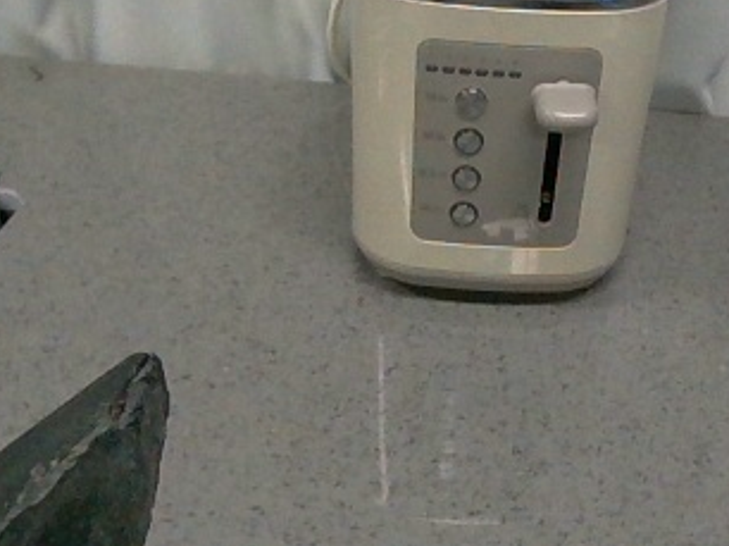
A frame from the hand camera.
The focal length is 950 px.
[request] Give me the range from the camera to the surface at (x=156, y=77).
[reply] around 75.2 centimeters
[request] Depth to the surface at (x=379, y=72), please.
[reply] around 44.3 centimeters
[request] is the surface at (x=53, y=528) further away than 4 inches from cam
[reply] no
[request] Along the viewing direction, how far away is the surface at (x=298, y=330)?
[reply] around 50.0 centimeters
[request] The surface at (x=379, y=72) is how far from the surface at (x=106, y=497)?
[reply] around 37.3 centimeters
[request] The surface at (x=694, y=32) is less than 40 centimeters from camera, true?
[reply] no
